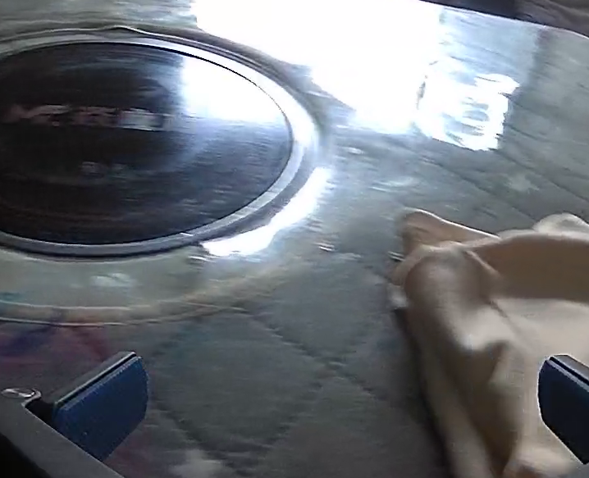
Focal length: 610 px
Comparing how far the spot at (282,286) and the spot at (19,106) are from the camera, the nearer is the spot at (282,286).
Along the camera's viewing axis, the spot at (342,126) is 38.0 cm out.
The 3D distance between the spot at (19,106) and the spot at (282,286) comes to 20.7 cm.
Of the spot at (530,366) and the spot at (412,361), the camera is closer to the spot at (530,366).
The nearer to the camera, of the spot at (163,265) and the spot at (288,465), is the spot at (288,465).
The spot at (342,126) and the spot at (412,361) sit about 18.9 cm from each other.
